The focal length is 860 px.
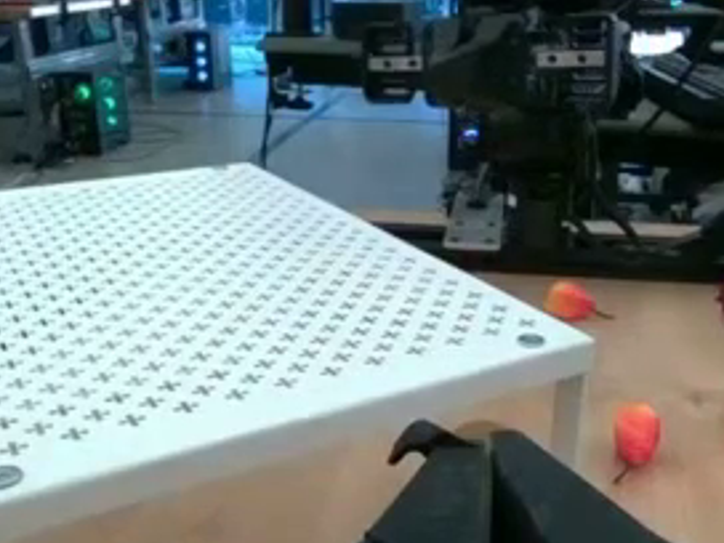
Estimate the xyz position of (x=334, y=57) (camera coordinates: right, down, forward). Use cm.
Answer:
(-3.8, -30.3, 124.2)

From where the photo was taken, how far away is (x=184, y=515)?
43.0cm

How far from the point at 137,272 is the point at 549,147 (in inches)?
17.96

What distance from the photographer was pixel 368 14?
4.090 ft

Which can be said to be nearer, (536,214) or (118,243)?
(118,243)

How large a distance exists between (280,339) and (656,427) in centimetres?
26.0

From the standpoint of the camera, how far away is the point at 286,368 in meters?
0.275

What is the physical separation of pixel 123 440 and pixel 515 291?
520 millimetres

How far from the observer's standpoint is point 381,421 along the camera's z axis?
26.0cm

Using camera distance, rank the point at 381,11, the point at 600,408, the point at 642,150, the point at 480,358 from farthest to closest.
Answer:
1. the point at 381,11
2. the point at 642,150
3. the point at 600,408
4. the point at 480,358

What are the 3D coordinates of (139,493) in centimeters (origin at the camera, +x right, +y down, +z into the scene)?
(-5.8, 5.9, 22.7)

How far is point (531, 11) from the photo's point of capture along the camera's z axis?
1.971ft

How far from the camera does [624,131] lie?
1104mm

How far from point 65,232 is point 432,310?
193 mm

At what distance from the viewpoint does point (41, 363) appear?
0.281 m

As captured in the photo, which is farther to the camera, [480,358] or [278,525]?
[278,525]

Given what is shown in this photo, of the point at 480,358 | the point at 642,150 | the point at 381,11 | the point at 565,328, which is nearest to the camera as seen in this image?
the point at 480,358

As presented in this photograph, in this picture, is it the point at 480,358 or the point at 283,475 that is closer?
the point at 480,358

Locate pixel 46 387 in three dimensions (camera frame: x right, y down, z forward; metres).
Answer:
(-0.096, 0.035, 0.265)

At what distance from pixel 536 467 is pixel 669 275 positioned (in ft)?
2.294

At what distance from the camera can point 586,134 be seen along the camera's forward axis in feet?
2.380

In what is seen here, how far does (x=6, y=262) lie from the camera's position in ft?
1.227

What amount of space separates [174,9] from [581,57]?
5.323 metres
